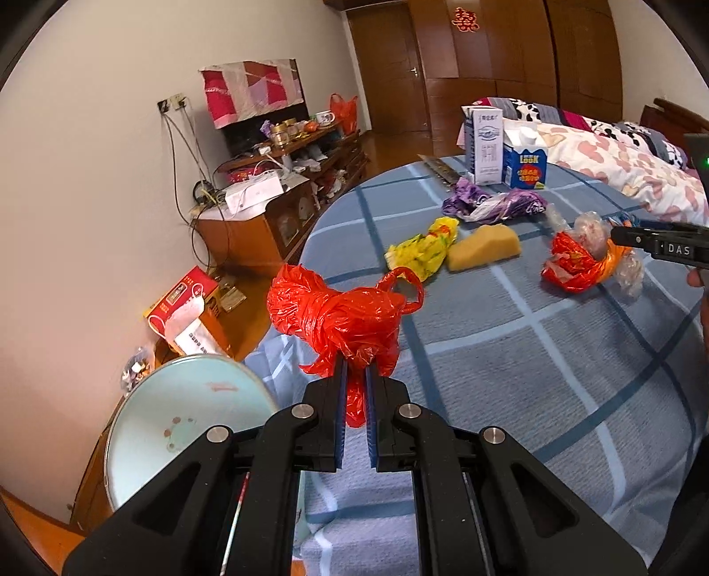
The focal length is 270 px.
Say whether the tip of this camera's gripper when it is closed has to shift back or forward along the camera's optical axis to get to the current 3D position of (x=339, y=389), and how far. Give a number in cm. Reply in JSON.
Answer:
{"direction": "back", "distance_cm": 4.0}

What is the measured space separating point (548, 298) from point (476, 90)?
3.377 meters

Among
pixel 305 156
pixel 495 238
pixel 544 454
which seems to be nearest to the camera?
pixel 544 454

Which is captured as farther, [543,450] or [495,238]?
[495,238]

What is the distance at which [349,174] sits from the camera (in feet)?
6.251

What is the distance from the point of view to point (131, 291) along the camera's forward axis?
3.013 feet

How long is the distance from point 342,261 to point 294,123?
4.892ft

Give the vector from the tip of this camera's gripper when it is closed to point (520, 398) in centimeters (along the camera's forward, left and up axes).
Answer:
(1.4, -10.8, -3.5)

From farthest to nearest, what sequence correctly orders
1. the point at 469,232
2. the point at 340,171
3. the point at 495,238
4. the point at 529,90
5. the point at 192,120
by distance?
the point at 529,90 > the point at 340,171 > the point at 192,120 > the point at 469,232 > the point at 495,238

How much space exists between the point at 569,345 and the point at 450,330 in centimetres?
10.4

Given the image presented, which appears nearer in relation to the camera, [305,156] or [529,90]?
[305,156]

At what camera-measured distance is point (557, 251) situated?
0.705ft

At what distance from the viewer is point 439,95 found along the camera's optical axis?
8.347ft

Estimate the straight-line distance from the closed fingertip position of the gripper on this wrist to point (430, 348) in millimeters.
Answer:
81

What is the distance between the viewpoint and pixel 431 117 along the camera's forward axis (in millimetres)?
2829

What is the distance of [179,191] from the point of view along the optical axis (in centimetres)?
109.8

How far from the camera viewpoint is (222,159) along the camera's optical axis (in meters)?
1.292

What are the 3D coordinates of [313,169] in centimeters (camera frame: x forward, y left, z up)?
(137.2, 22.6, 66.1)

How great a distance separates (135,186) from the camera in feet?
2.824

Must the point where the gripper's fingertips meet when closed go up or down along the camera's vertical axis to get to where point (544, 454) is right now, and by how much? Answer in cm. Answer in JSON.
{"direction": "down", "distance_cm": 6.2}

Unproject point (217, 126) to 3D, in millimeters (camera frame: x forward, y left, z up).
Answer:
(1035, 676, 807)

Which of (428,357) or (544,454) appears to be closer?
(544,454)

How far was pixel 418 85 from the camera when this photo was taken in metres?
2.850

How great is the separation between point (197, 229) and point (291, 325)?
4.569 ft

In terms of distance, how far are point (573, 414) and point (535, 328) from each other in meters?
0.082

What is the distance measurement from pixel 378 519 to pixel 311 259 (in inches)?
10.21

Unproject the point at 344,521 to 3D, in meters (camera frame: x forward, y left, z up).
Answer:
(0.137, 0.008, -0.157)
